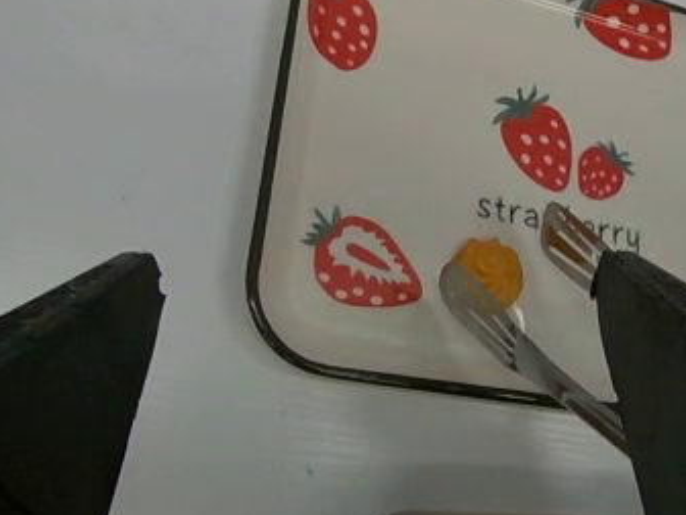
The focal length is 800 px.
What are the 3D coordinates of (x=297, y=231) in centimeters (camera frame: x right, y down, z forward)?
(-2.3, -1.3, 40.8)

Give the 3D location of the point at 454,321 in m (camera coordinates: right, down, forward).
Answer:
(0.059, 0.033, 0.422)

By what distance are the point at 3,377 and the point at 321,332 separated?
1.000 feet

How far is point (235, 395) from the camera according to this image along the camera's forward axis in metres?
0.39

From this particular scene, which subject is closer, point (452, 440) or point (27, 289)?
point (27, 289)

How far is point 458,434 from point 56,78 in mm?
266

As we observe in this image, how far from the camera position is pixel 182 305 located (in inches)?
15.25

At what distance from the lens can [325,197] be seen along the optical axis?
0.42 metres

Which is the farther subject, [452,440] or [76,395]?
[452,440]

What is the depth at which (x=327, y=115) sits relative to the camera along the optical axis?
0.42m

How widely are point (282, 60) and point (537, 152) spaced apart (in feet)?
0.52

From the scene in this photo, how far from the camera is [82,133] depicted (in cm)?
39.0

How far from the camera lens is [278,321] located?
395 mm

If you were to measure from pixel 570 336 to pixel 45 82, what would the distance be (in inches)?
11.89

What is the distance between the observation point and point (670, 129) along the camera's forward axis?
0.49m

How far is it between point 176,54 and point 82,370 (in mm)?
317

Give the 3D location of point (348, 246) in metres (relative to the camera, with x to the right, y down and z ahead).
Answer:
(0.003, -0.006, 0.414)

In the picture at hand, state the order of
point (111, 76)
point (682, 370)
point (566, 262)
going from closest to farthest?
1. point (682, 370)
2. point (111, 76)
3. point (566, 262)

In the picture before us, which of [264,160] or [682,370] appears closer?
[682,370]

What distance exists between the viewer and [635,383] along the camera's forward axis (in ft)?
0.42

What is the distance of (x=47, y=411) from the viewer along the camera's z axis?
0.362ft

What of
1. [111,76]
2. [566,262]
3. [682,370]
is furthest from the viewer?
[566,262]

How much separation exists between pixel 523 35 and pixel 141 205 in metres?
0.25
